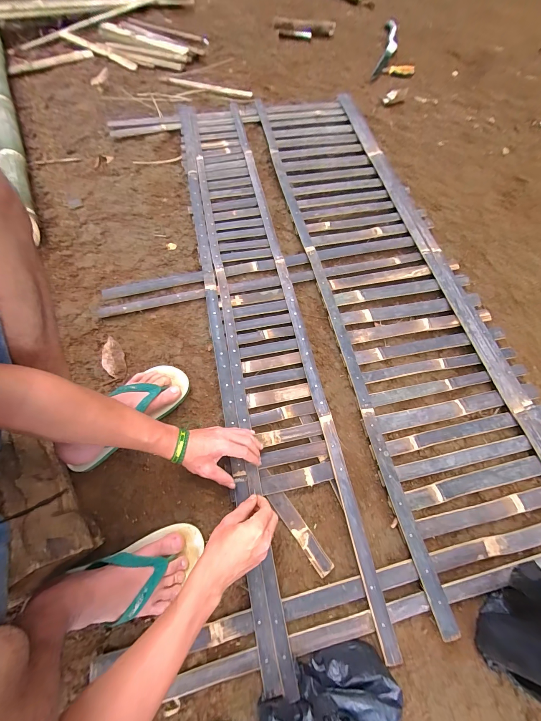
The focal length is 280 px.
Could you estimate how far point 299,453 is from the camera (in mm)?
546

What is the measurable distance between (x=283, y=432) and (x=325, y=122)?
3.582ft

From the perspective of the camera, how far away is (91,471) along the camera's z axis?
21.22 inches

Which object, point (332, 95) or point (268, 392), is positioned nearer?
point (268, 392)

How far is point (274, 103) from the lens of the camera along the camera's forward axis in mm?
1045

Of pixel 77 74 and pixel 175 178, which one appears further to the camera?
pixel 77 74

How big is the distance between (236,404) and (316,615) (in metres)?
0.377

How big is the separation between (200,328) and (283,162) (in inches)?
25.37

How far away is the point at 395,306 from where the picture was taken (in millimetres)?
694

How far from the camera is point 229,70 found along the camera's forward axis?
117.3cm

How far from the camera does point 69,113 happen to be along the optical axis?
1045 mm

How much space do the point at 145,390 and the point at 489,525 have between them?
2.288 feet

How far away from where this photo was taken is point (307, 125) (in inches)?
38.54

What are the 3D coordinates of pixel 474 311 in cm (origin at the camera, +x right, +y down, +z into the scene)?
(49.8, -12.0, 68.3)

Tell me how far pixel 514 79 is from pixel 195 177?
1.478m

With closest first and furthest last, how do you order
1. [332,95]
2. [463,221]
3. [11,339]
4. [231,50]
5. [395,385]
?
[11,339] < [395,385] < [463,221] < [332,95] < [231,50]

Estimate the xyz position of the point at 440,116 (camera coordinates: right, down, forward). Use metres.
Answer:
(0.655, -0.943, 1.081)

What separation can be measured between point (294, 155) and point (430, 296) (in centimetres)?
64.8

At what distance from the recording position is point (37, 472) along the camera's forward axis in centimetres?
46.1

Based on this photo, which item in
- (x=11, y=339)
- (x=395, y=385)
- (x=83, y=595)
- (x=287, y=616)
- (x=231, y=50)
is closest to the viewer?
(x=11, y=339)

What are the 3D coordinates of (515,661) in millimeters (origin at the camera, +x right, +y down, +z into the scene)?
(339, 418, 388)

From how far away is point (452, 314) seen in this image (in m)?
0.689
